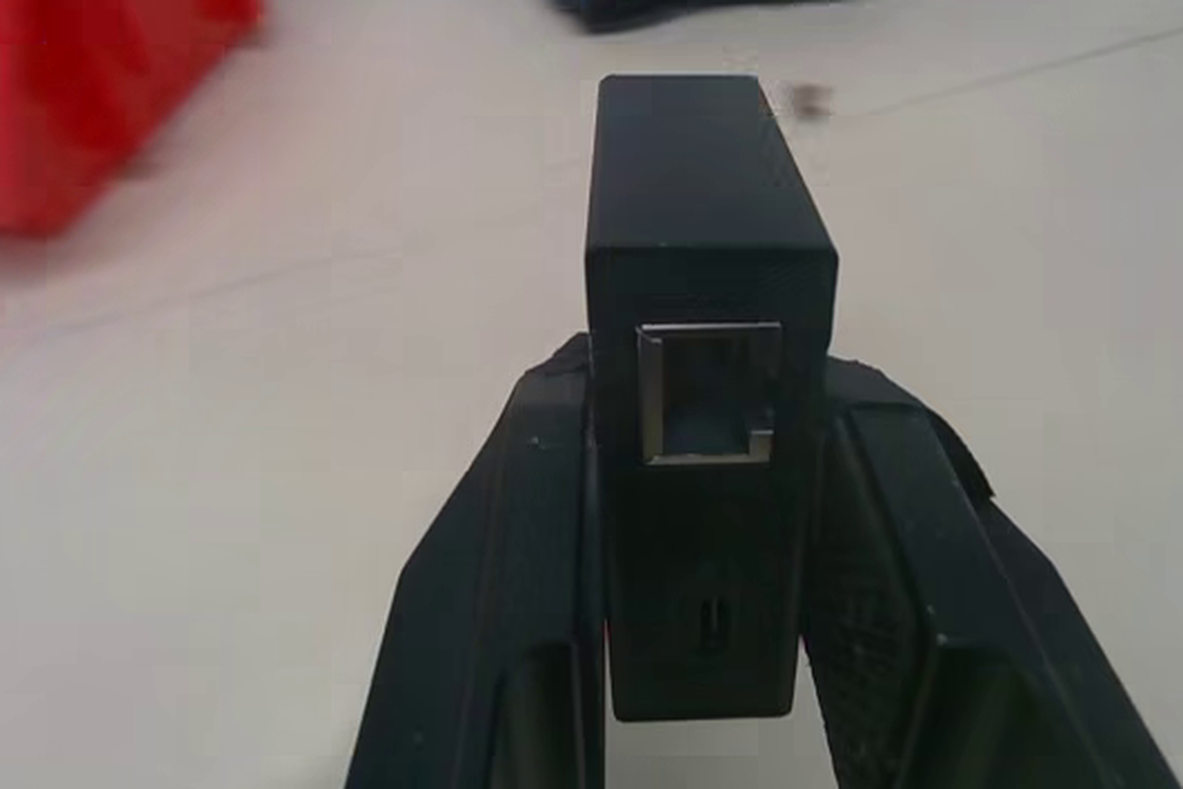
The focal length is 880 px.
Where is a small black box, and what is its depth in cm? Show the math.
Location: (712, 258)
Endpoints: (594, 400), (821, 393)
Span in the image = sqrt((821 - 594)**2 + (400 - 393)**2) = 227 px
True span ~ 1.8 cm
Distance from the camera = focal length * true span / span in the image = 880 * 1.8 / 227 = 7.0 cm
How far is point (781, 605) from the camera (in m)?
0.08
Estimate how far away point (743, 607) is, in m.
0.08
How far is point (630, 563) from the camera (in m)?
0.08
